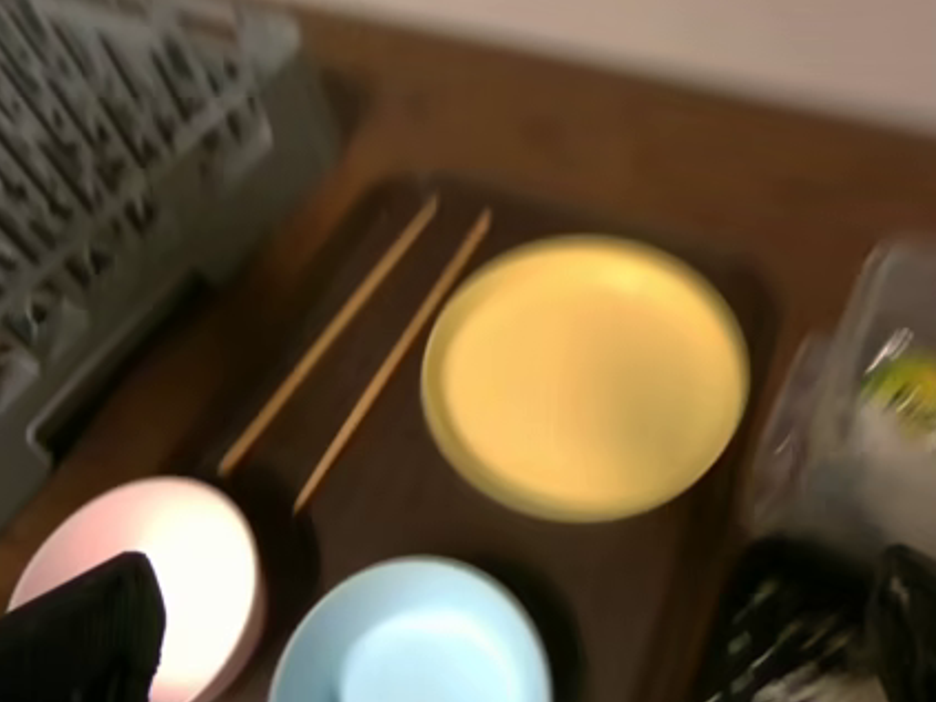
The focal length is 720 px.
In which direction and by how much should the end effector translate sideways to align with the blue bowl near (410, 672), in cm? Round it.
left 4 centimeters

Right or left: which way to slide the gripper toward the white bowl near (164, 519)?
left

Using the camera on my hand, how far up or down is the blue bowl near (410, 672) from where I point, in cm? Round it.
down 21 centimeters

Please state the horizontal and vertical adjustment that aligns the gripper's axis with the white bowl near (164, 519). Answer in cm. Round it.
left 18 centimeters; down 16 centimeters

